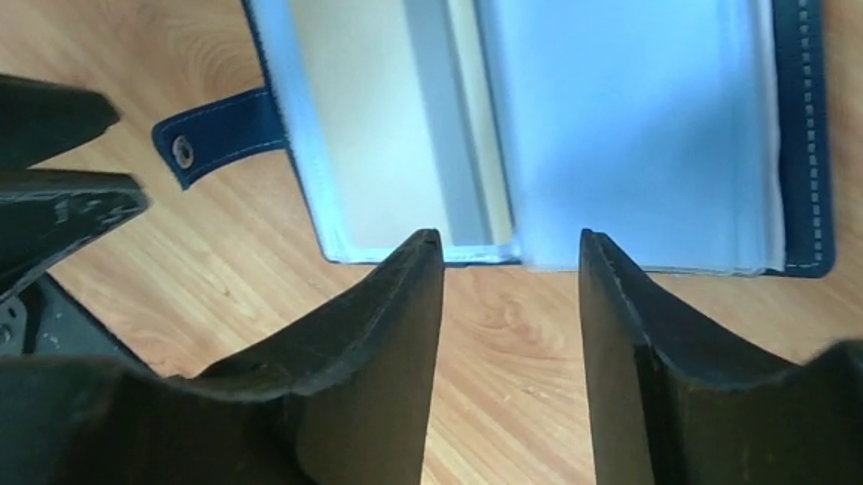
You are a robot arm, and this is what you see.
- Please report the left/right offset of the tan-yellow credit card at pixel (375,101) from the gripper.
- left 3.2 cm
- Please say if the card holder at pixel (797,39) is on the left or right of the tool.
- right
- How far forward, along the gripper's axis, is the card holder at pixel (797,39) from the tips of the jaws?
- approximately 2.8 cm
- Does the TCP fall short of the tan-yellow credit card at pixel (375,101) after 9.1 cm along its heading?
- no
